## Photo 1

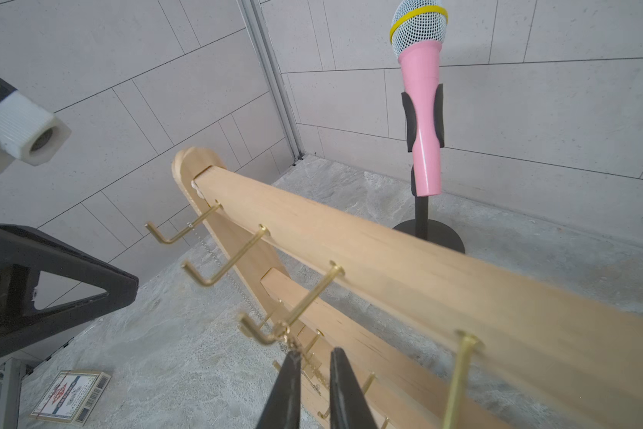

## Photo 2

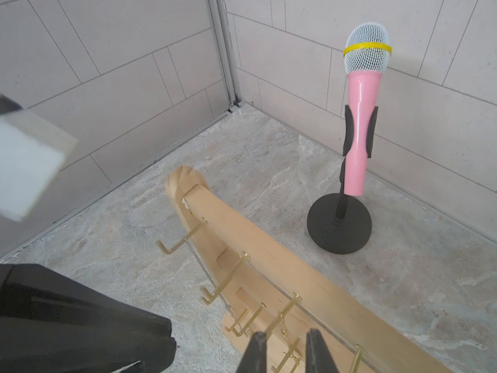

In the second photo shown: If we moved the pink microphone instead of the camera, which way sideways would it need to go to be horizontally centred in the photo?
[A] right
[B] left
B
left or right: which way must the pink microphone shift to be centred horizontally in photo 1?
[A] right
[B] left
B
